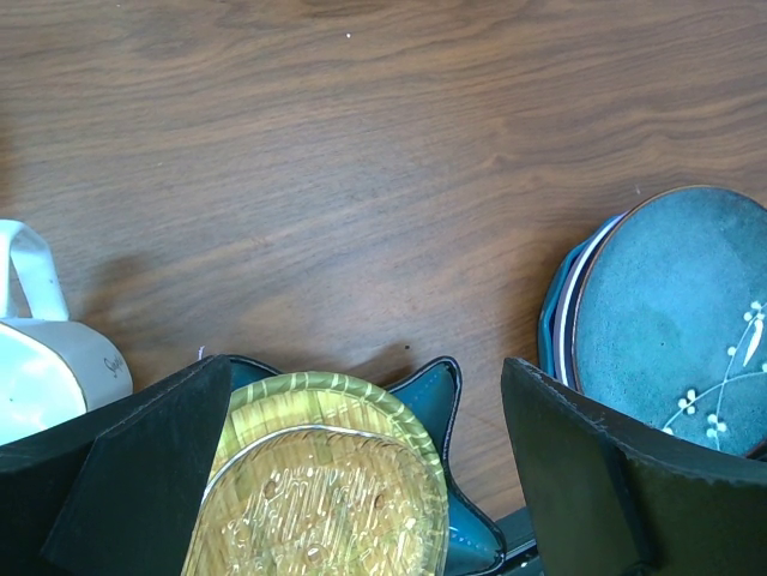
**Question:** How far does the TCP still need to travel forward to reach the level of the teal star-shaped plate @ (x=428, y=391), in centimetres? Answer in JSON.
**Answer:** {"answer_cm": 6.1}

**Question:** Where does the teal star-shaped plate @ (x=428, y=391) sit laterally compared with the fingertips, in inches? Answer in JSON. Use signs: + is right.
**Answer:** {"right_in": 1.2}

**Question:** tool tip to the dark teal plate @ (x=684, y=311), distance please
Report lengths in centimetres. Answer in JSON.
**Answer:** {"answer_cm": 30.8}

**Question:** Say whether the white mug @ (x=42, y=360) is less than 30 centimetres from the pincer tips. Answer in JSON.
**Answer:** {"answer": true}

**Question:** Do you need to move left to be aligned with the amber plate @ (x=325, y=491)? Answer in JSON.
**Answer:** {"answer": true}

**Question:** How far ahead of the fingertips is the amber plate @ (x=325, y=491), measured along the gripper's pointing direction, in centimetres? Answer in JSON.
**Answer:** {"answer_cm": 0.9}

